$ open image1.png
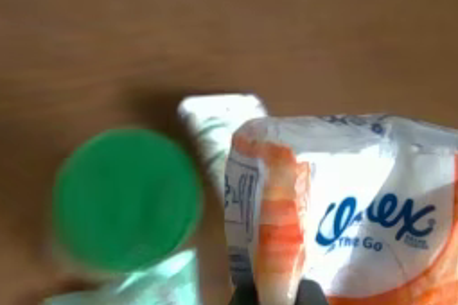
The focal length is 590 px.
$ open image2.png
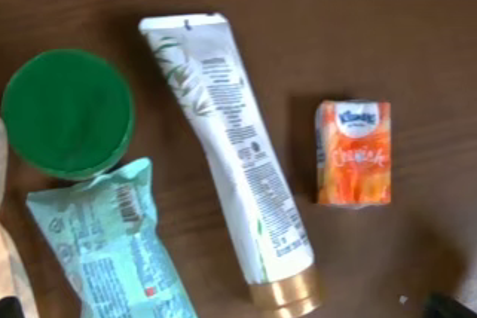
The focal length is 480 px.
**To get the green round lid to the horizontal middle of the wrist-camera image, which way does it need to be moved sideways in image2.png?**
right

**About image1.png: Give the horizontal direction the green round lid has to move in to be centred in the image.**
right

